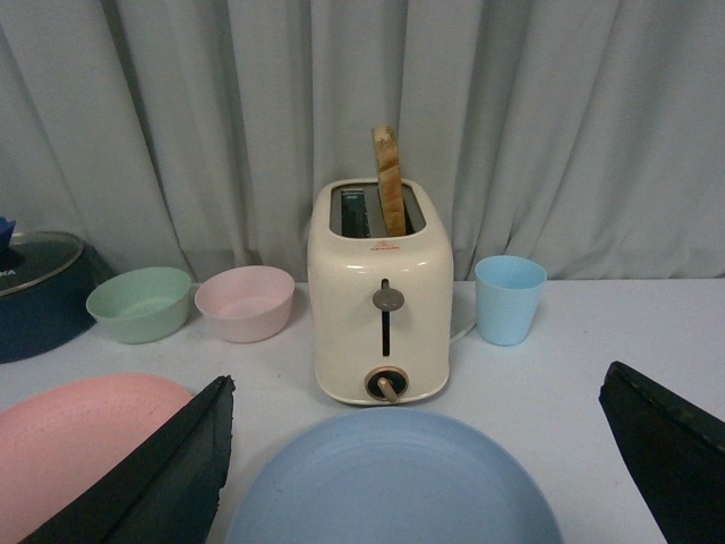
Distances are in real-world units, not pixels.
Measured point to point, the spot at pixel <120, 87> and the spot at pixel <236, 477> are 15 inches apart.
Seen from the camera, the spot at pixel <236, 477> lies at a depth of 14 inches.
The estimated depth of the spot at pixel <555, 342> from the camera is 20 inches.
